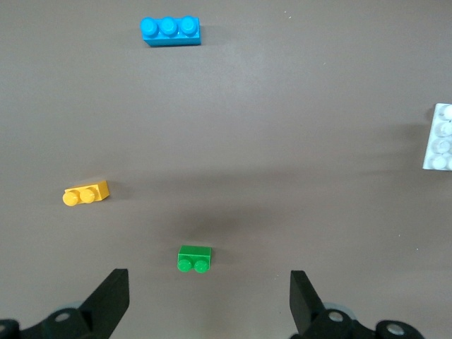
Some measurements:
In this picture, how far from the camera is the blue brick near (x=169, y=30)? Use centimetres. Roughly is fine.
About 44 cm.
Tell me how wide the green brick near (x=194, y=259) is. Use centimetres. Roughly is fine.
It measures about 6 cm.
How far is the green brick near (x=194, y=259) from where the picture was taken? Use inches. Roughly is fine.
Close to 21 in.
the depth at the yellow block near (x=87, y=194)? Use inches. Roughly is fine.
Roughly 19 in.
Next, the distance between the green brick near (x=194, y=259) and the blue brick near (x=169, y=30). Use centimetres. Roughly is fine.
Roughly 41 cm.
